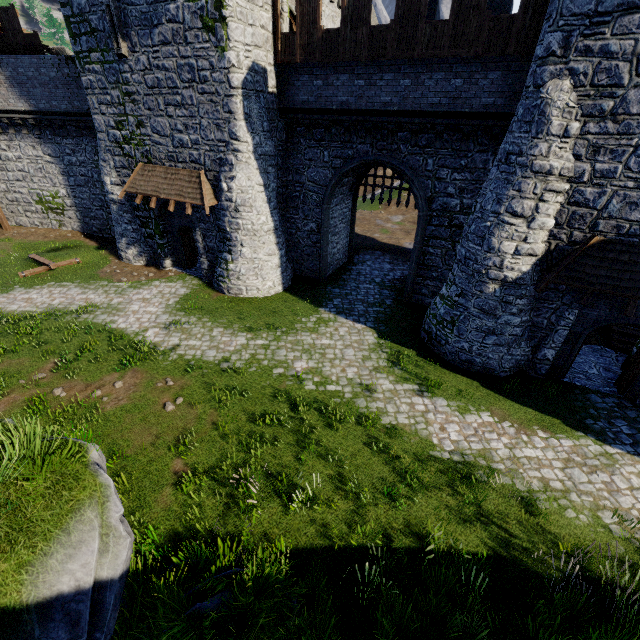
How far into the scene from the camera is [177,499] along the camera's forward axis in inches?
309

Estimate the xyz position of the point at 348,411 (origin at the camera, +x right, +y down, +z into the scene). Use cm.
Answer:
(93, 298, 1041)

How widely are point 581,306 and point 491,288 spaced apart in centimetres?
285

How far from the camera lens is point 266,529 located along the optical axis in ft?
24.1

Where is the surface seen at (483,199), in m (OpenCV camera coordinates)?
(5.43, -4.00, 10.62)

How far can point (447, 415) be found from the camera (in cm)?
1040

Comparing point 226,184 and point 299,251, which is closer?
point 226,184

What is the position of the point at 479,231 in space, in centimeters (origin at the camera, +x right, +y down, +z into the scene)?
(530, -294, 1063)

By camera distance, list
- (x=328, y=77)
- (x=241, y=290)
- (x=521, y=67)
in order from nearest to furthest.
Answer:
1. (x=521, y=67)
2. (x=328, y=77)
3. (x=241, y=290)

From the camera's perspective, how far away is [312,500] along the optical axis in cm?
794

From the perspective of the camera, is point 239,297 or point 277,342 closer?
point 277,342

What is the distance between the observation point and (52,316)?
48.0ft

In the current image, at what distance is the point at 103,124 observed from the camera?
652 inches

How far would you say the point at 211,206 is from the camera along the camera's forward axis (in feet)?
52.0

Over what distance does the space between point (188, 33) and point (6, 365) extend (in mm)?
14296

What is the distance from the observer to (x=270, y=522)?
24.5 ft

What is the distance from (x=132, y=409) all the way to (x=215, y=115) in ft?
39.4

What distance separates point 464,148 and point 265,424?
12.8 m

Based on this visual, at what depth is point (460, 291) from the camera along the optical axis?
38.8 ft

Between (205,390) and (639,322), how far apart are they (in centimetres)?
1423

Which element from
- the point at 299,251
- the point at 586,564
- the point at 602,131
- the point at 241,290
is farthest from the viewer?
the point at 299,251

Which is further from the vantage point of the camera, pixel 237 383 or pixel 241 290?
pixel 241 290

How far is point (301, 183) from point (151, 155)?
300 inches
